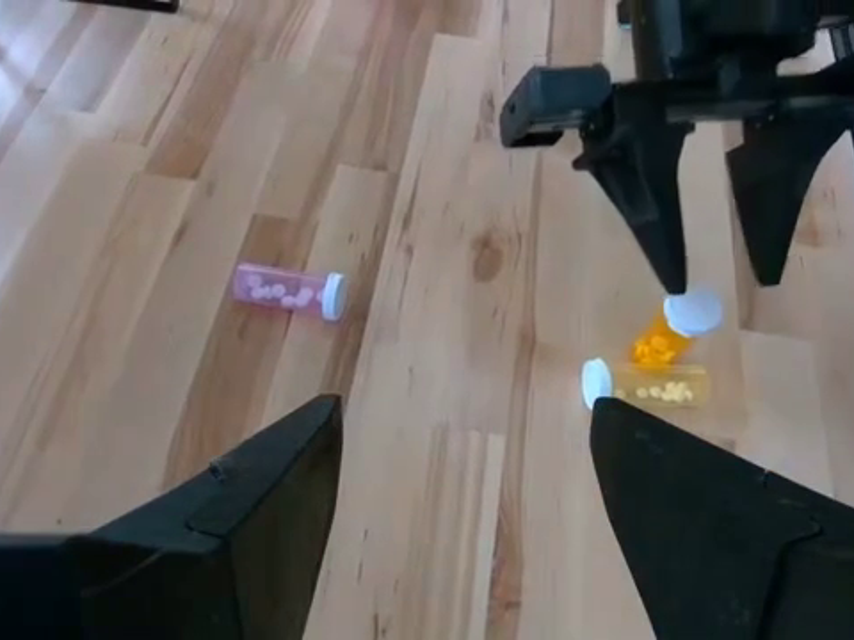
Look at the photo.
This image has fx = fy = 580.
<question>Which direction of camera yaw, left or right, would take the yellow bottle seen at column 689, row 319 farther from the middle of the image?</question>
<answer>left</answer>
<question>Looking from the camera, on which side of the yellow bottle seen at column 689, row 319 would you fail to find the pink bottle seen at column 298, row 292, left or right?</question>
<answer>right</answer>
